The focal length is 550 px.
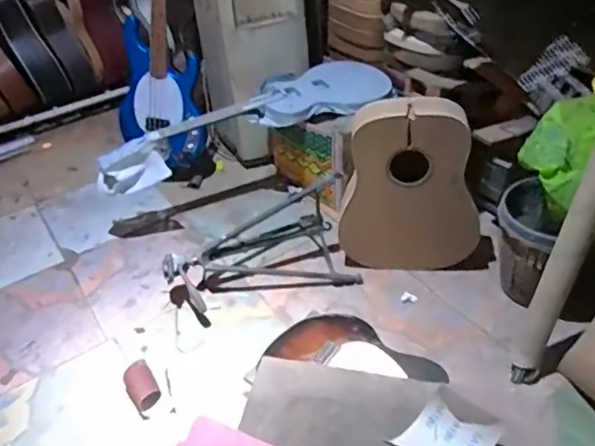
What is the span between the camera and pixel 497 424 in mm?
749

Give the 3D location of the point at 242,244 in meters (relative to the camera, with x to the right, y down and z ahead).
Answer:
(-0.157, 0.063, 1.563)

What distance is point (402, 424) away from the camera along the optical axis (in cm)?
77.8

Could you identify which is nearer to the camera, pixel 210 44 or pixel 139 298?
pixel 139 298

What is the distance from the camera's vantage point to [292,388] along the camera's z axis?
0.827m

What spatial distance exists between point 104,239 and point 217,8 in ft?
2.752

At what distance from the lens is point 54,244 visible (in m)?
1.795

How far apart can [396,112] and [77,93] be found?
1637mm

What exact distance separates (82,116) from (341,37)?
117.0cm

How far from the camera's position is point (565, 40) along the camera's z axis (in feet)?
4.796

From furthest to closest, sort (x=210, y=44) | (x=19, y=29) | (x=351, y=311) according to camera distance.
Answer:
(x=19, y=29) → (x=210, y=44) → (x=351, y=311)

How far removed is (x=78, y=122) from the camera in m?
2.401

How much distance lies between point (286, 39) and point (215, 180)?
55.4 centimetres

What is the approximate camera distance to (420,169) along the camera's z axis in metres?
1.401

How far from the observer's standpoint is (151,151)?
161.3 cm

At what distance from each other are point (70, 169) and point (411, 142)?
4.880ft

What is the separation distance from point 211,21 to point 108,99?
815 mm

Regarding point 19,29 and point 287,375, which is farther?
point 19,29

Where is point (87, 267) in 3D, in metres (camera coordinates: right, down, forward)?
(-0.657, 0.140, 1.706)

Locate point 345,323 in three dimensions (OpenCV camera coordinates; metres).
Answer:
(0.122, 0.257, 1.399)

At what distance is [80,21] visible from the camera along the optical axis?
224.1 centimetres

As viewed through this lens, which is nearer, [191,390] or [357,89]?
[191,390]

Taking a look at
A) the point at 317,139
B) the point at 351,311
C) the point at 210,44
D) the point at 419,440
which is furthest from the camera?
the point at 210,44
